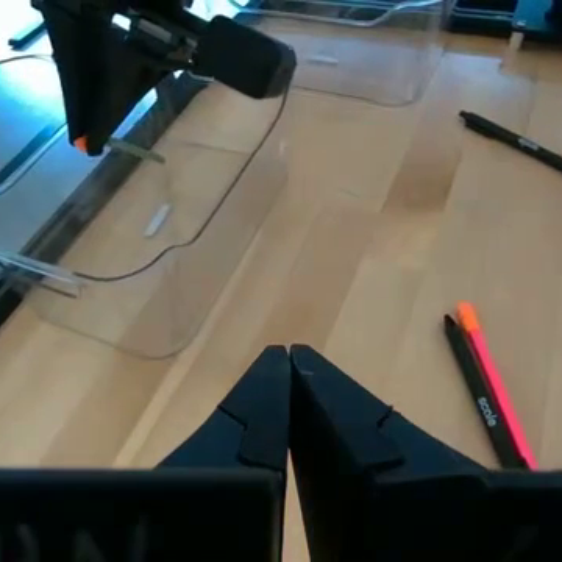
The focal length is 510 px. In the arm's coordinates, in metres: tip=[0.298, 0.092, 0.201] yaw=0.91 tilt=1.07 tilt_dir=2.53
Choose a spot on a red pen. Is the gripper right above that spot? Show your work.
Red pen: at (465, 311)
Going straight down, the gripper lands: below the image
Offset right in the image ≈ 0.127 m
Offset up in the image ≈ 0.159 m
Image right, in the arm's axes = (cos(yaw), sin(yaw)) = (cos(0.91), sin(0.91)) = (0.614, 0.790)
Image up, in the arm's axes = (-sin(yaw), cos(yaw)) = (-0.790, 0.614)
Move = offset right × image right + offset up × image up = 0.127 × (0.614, 0.790) + 0.159 × (-0.790, 0.614) = (-0.048, 0.198) m
Goal = tip + move = (0.298, 0.092) + (-0.048, 0.198) = (0.250, 0.290) m
Distance to move = √((-0.048)² + 0.198²) = 0.204 m
Lined up (within 0.02 m)? 0.204 ≥ 0.02, so no
